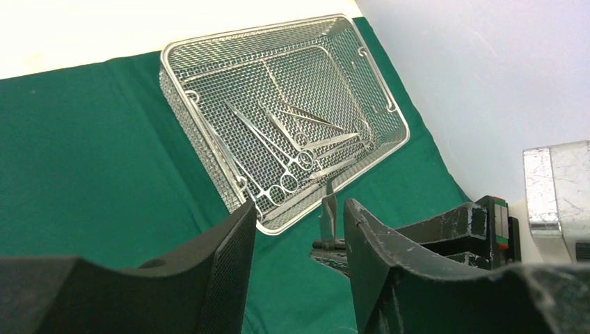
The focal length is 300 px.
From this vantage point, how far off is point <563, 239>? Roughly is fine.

106 millimetres

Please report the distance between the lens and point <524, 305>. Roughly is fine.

34 millimetres

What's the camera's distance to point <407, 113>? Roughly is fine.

674 millimetres

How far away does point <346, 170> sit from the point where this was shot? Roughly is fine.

511 millimetres

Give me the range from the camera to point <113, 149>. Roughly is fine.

336 millimetres

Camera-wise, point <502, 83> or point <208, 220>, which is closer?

point <208, 220>

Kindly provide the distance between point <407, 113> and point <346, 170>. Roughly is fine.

263 millimetres

